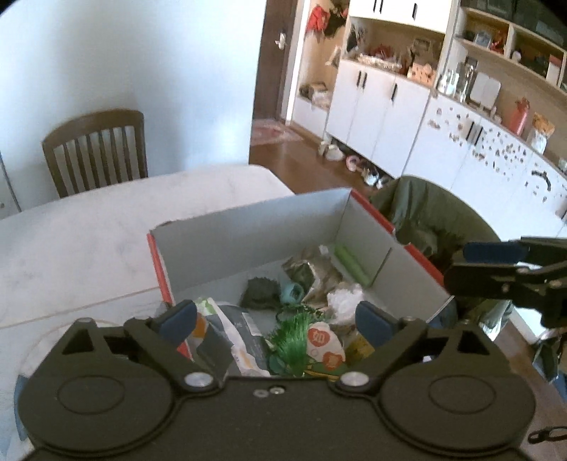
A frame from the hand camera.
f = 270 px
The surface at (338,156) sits 236.4 centimetres from the camera.
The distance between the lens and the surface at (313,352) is 23.4 centimetres.
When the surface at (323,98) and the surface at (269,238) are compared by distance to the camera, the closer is the surface at (269,238).
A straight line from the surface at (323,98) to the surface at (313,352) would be 269.8 centimetres long.
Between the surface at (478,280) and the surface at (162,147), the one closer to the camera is the surface at (478,280).
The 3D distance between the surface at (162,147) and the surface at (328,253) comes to 105.8 centimetres.
